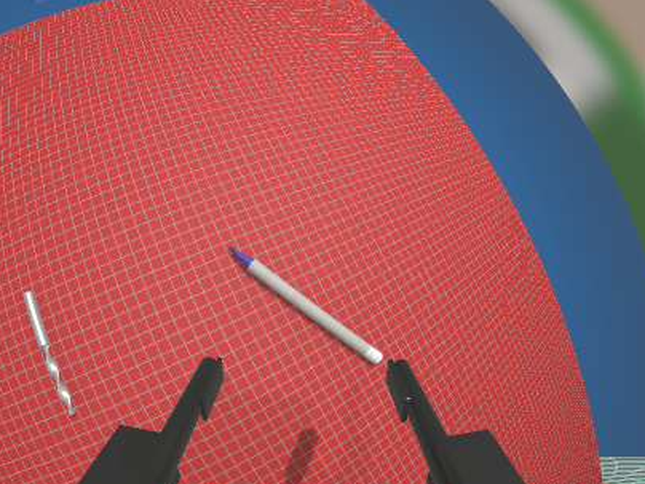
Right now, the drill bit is 17.9 cm from the gripper tips.
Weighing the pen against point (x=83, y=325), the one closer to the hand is the pen.
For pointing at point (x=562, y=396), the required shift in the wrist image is down.
